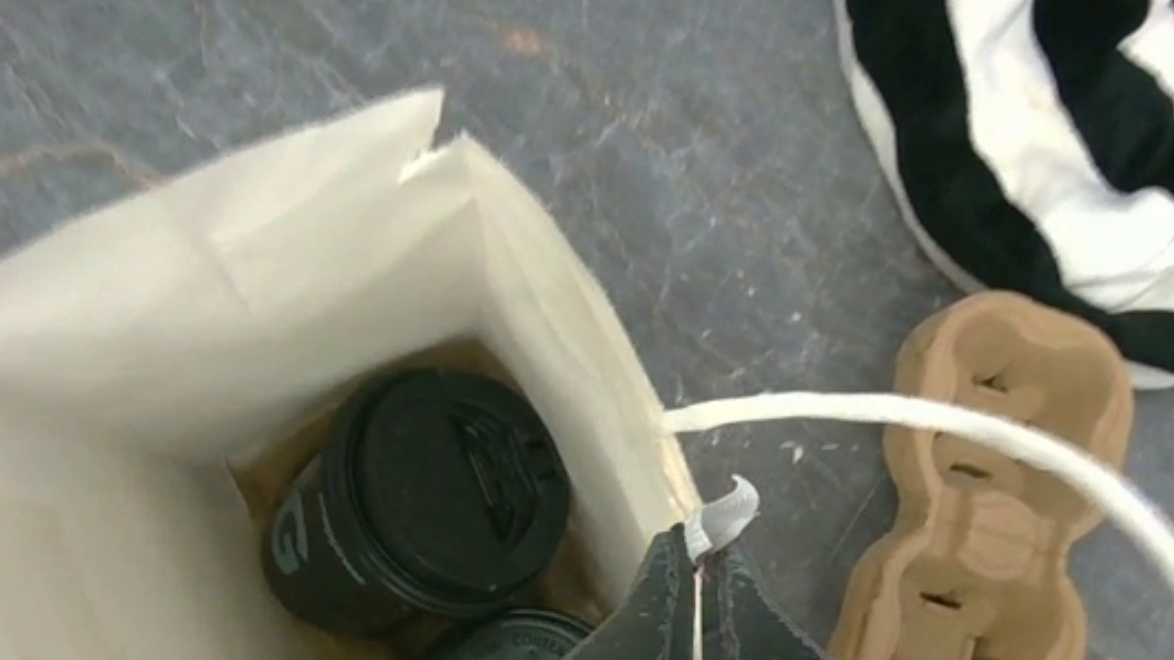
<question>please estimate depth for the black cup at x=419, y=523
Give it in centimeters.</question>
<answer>30.8 cm</answer>
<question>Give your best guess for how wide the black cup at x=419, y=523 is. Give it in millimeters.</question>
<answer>79 mm</answer>
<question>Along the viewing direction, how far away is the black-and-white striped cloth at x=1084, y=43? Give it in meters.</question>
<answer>0.454 m</answer>
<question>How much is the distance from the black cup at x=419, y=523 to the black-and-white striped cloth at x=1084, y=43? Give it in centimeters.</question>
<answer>37.7 cm</answer>
